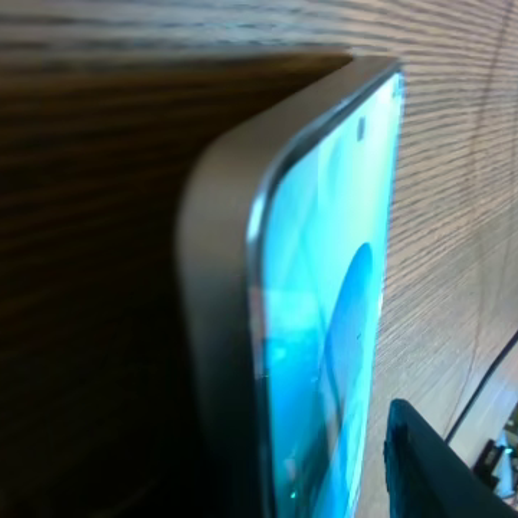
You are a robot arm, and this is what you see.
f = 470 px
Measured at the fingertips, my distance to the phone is 6 cm.
